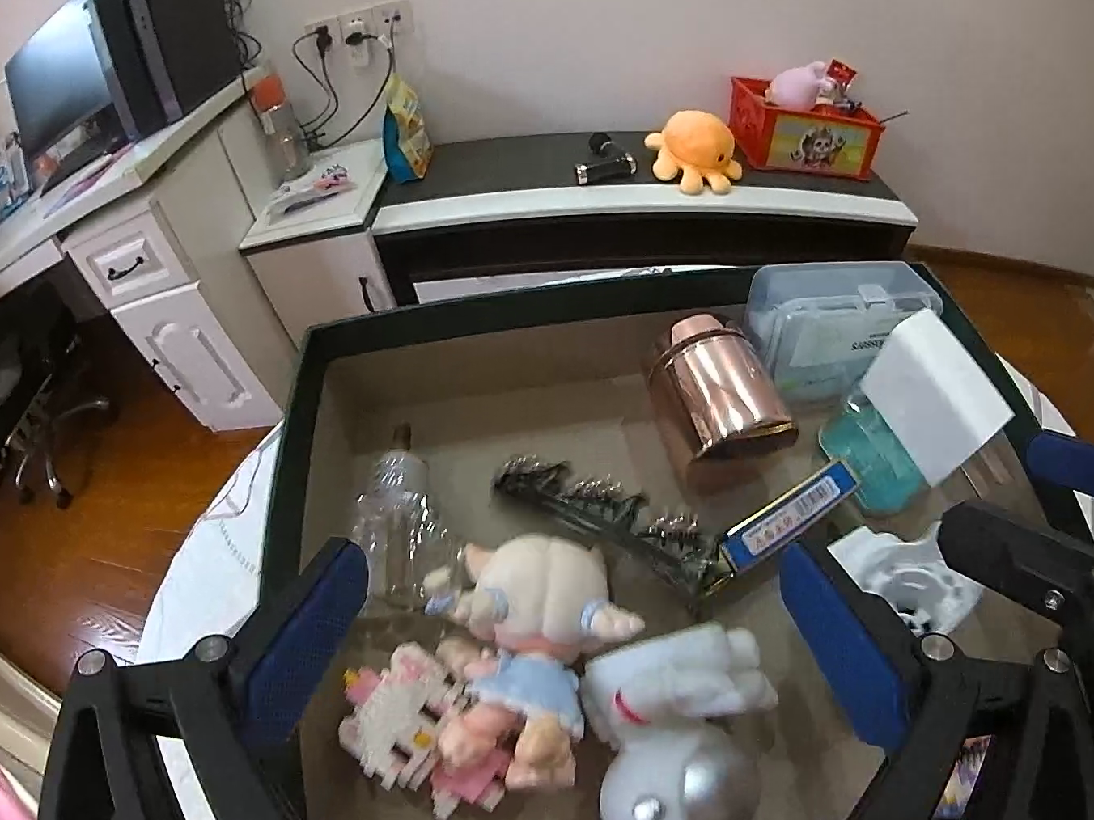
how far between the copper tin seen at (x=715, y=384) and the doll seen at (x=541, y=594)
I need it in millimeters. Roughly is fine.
92
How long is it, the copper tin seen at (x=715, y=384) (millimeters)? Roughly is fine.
57
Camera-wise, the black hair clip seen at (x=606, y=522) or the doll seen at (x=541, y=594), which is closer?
doll
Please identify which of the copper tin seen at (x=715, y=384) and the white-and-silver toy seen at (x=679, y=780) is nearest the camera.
white-and-silver toy
